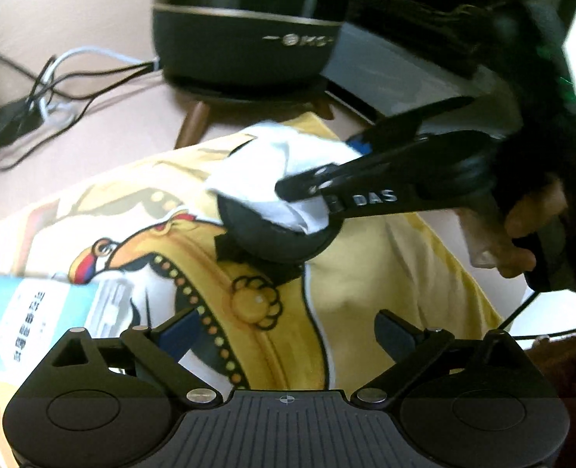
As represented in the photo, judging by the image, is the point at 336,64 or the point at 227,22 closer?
the point at 227,22

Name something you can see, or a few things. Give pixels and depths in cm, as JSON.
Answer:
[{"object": "yellow cloth", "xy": [383, 265], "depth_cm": 23.1}, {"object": "black speaker", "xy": [243, 44], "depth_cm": 19.7}]

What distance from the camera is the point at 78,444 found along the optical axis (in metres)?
0.03

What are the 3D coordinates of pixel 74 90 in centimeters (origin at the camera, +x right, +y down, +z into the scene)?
(-31.3, -21.3, 30.0)

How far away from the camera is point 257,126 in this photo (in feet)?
1.01

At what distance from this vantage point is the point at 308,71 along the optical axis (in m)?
0.25

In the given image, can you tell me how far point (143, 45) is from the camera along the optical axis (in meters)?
0.32

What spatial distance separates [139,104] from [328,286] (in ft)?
1.08

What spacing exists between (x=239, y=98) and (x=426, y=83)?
0.706ft

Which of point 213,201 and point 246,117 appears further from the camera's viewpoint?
point 246,117

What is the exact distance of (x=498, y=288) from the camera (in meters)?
0.25

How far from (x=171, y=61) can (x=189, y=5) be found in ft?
0.22

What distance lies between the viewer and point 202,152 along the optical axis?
0.885 feet

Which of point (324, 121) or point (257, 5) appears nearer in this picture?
point (257, 5)

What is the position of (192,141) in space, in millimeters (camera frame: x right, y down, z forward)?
(-97, -94, 273)

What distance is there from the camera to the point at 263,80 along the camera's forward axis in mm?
236

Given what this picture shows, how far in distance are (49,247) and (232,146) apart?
7.93 inches

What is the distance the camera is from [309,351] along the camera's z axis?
17.7 cm
